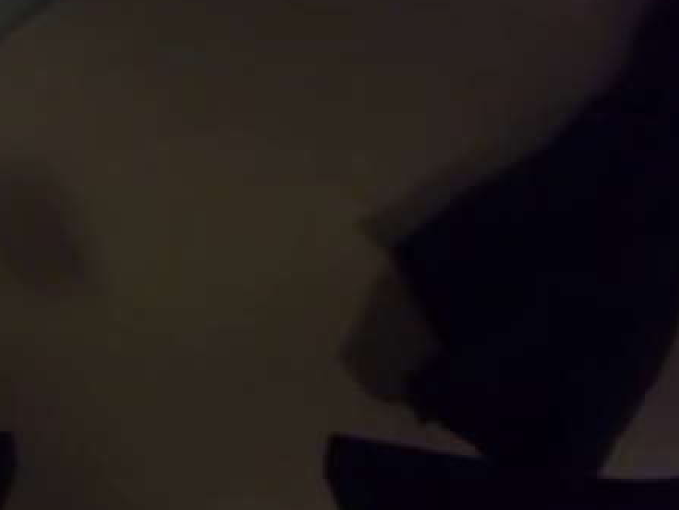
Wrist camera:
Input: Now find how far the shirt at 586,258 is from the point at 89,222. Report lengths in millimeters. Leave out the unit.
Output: 238
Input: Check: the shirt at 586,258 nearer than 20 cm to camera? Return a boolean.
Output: false
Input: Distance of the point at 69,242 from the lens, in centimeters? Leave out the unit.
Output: 22.2
